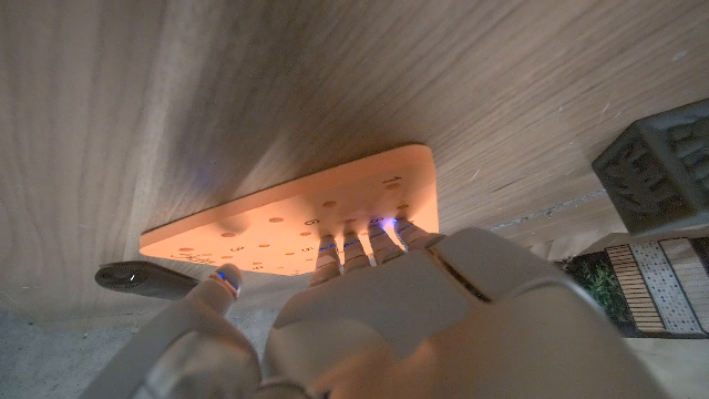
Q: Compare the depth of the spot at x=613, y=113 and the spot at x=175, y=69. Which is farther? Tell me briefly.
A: The spot at x=613, y=113 sits farther back.
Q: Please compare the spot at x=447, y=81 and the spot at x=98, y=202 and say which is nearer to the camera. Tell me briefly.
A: The spot at x=447, y=81.
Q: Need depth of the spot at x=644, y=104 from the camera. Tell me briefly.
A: Close to 98 mm.
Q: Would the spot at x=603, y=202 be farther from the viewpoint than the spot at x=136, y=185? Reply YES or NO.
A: YES
